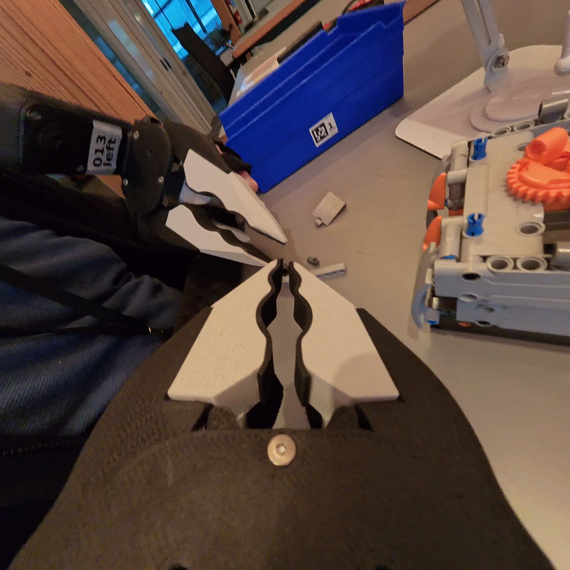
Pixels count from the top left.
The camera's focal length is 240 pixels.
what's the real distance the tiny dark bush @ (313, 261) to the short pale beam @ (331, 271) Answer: 0.029 m
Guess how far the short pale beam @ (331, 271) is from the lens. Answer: 0.241 m
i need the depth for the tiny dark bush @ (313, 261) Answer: 0.262 m
